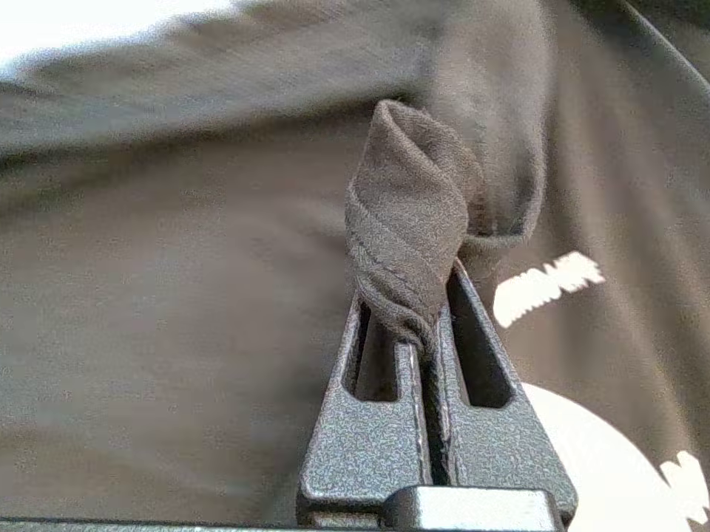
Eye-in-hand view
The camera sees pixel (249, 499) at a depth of 13.9 centimetres.
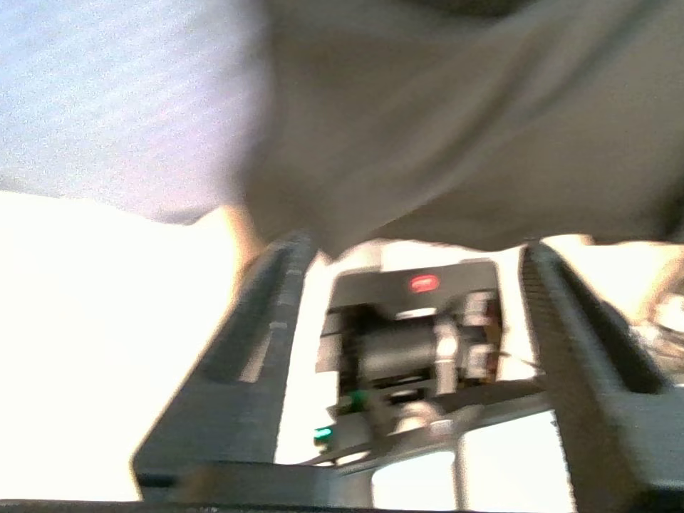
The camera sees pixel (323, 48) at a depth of 19.7 centimetres.
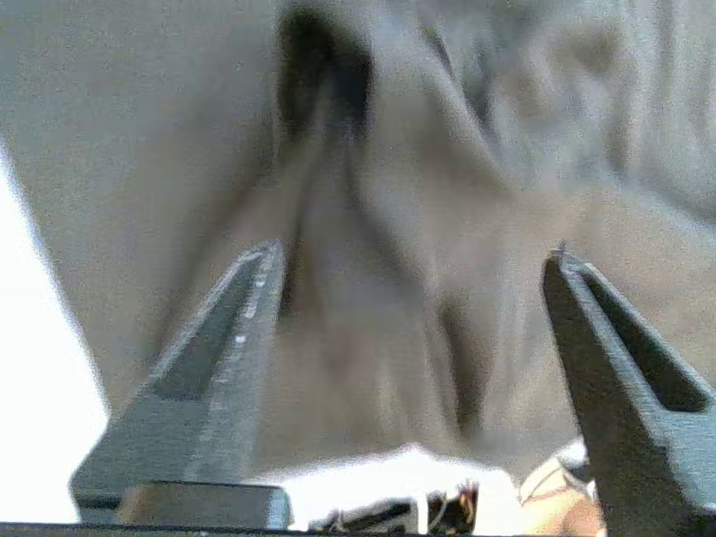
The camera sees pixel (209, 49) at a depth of 14.2 centimetres.
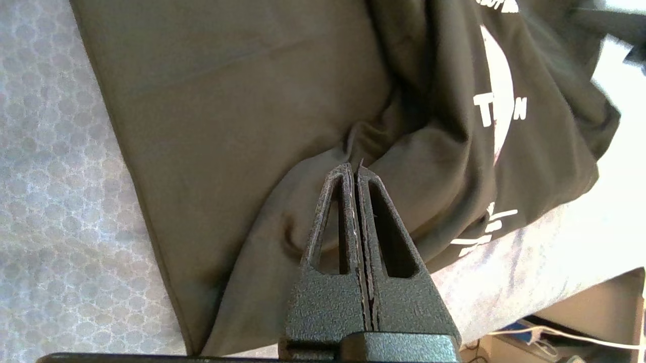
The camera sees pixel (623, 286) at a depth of 101.7 centimetres.
